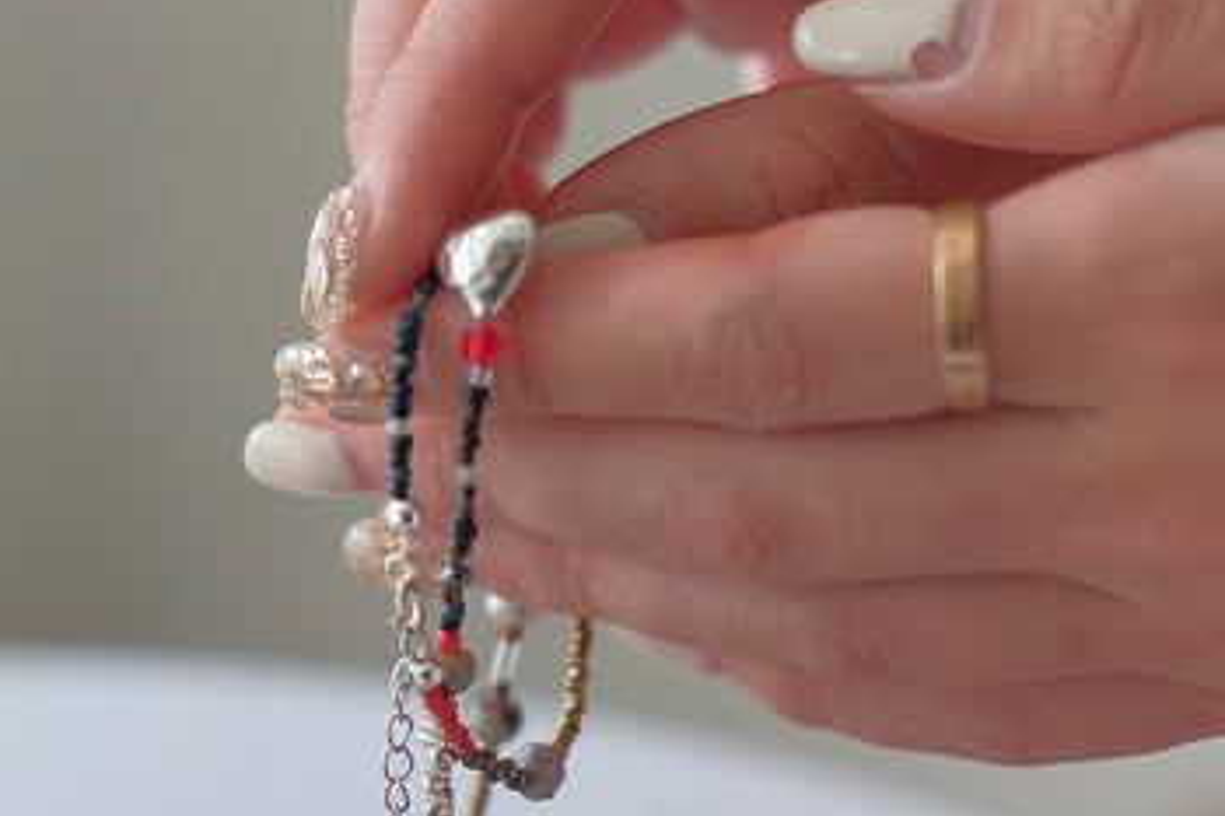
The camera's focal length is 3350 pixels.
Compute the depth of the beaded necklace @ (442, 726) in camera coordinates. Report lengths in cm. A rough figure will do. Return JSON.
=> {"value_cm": 32}
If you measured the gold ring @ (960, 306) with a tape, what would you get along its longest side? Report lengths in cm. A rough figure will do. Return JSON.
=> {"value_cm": 2}
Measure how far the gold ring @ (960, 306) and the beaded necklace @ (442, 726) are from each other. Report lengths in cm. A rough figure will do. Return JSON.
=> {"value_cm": 7}
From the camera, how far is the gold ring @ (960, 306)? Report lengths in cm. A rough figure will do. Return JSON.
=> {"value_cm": 29}
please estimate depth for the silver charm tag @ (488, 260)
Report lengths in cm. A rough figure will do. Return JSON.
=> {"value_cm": 30}
